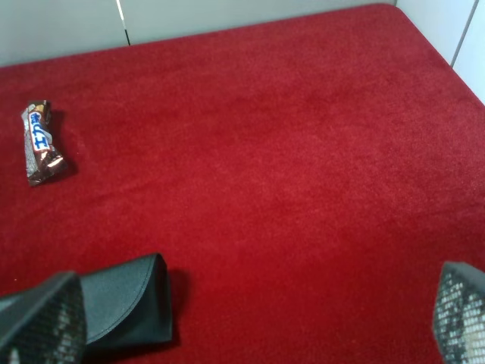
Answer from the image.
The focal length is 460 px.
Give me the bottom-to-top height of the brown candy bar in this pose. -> I'd say 0.028 meters.
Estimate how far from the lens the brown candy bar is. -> It's 0.485 meters away.
